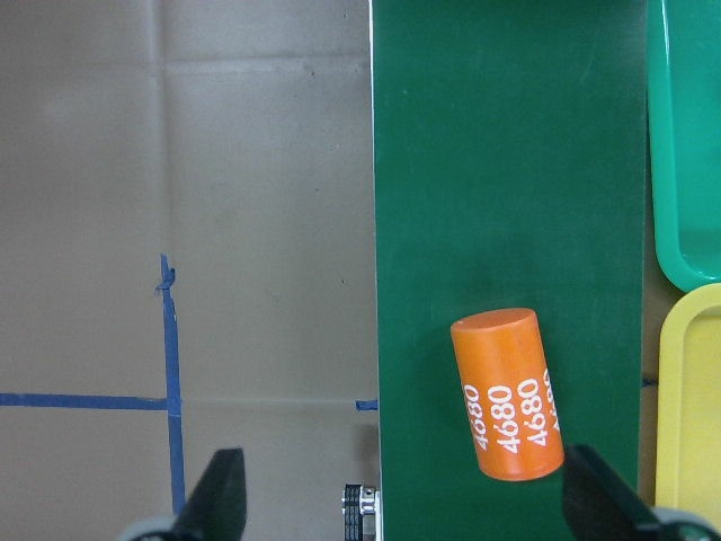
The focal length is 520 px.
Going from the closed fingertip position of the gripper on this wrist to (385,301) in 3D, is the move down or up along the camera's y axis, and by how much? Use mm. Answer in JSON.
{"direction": "up", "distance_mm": 40}

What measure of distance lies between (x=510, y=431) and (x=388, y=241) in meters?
0.12

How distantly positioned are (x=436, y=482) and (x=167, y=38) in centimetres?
35.0

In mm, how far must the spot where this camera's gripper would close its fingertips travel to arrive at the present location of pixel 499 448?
124

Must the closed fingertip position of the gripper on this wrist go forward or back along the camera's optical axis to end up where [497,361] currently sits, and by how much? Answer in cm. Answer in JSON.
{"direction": "forward", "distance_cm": 10.1}

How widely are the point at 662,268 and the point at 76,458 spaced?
44.7 cm

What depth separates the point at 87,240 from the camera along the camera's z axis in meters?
0.39

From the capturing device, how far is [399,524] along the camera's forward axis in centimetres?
31.2

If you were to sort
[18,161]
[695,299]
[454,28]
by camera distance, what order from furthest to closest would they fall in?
1. [18,161]
2. [695,299]
3. [454,28]

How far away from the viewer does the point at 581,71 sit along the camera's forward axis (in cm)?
28.2

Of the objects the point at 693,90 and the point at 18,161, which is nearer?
the point at 693,90

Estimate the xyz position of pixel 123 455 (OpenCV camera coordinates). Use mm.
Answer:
(-189, 146, 401)

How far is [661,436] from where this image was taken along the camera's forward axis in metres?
0.34

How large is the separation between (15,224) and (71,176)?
5.9cm

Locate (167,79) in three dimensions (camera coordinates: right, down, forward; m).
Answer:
(-0.144, -0.135, 0.374)

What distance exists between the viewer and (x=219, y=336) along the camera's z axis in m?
0.39

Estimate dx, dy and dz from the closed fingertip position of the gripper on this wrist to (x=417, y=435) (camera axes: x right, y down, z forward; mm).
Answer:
(19, 39, 147)

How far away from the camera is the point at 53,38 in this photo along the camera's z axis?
378mm

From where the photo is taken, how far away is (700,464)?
1.184 feet

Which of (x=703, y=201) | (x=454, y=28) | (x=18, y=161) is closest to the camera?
(x=454, y=28)

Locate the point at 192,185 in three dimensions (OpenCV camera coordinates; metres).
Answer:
(-0.127, -0.059, 0.379)

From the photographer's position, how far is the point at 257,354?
1.265 feet

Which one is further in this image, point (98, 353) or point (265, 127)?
point (98, 353)

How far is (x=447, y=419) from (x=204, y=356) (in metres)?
0.19

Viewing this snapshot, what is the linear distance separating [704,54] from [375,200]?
243 mm

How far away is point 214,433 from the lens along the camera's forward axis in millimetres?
394
